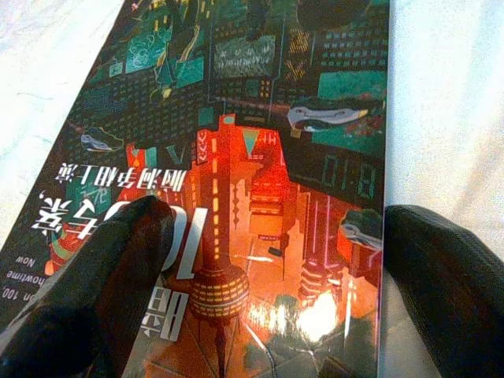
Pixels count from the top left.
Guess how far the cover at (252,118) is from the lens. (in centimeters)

~11.4cm

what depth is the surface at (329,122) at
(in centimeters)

~10.3cm

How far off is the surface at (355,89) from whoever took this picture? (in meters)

~0.104m

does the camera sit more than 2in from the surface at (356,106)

yep

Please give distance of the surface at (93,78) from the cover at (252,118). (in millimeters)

~90mm

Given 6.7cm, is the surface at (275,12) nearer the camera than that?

nope

